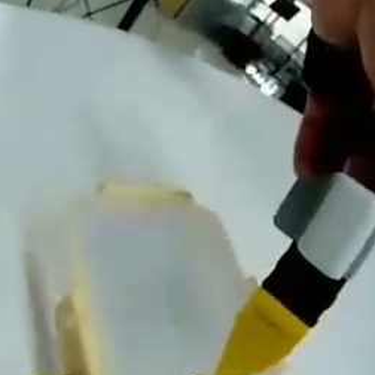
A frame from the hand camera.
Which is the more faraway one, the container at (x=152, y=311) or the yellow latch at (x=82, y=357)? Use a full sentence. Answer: From the camera's viewpoint, the farther of the container at (x=152, y=311) and the yellow latch at (x=82, y=357) is the container.
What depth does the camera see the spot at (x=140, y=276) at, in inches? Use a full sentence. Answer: Measured from the camera, the spot at (x=140, y=276) is 8.8 in away.
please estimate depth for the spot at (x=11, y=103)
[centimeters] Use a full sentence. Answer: Along the camera's viewing axis, the spot at (x=11, y=103) is 26.0 cm out.
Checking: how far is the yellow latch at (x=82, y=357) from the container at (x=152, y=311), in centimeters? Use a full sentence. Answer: The yellow latch at (x=82, y=357) and the container at (x=152, y=311) are 6.5 cm apart.
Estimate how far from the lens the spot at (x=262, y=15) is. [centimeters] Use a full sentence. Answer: Measured from the camera, the spot at (x=262, y=15) is 481.2 cm away.
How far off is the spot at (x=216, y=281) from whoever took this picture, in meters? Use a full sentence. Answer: The spot at (x=216, y=281) appears at a camera distance of 0.269 m.
